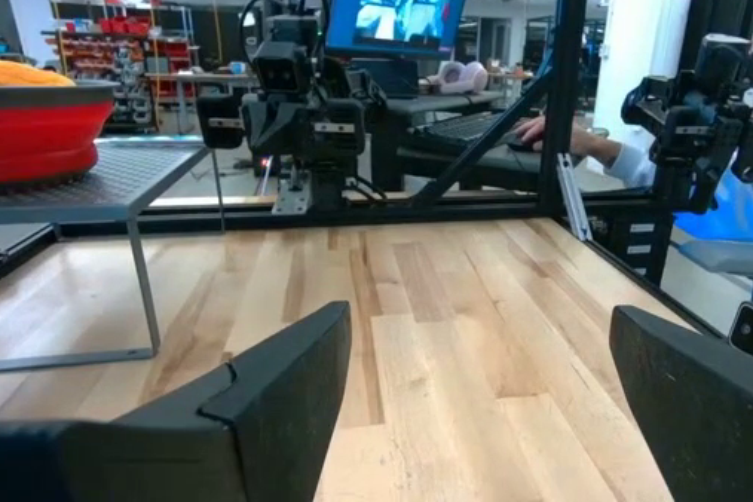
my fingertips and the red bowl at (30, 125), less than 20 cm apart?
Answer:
no
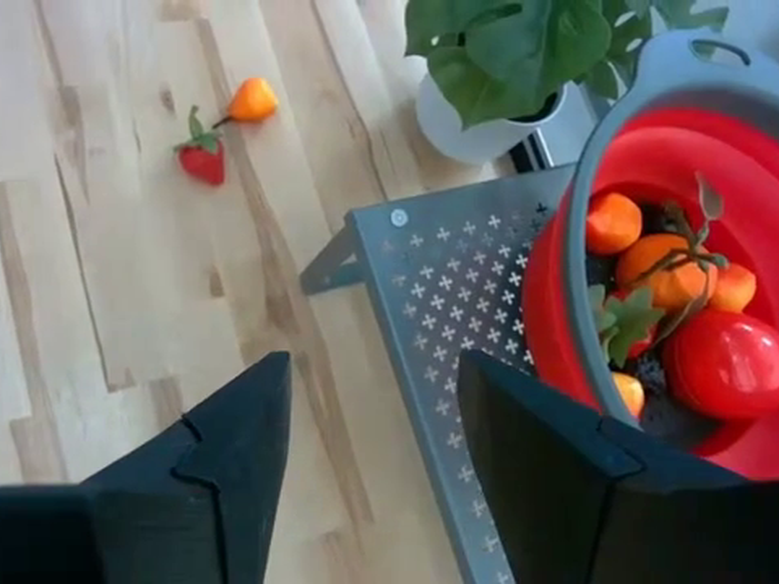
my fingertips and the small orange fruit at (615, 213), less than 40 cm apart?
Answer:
yes
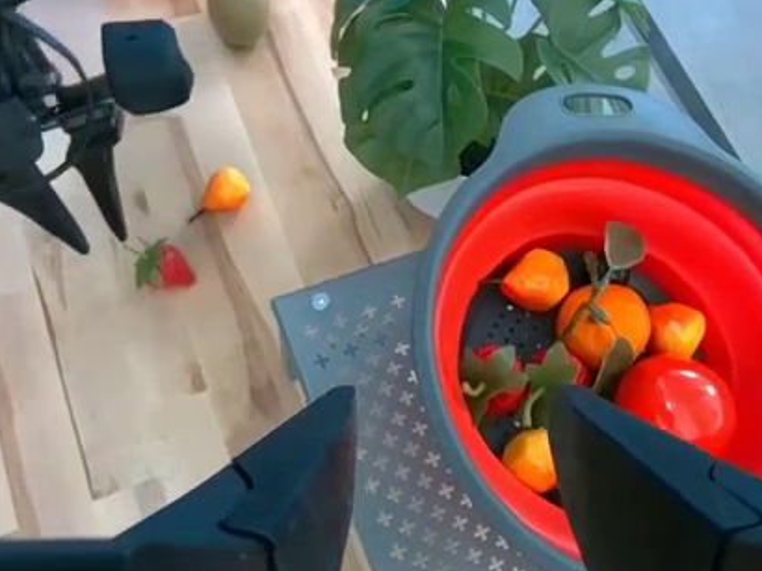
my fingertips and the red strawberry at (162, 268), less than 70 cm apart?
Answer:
yes
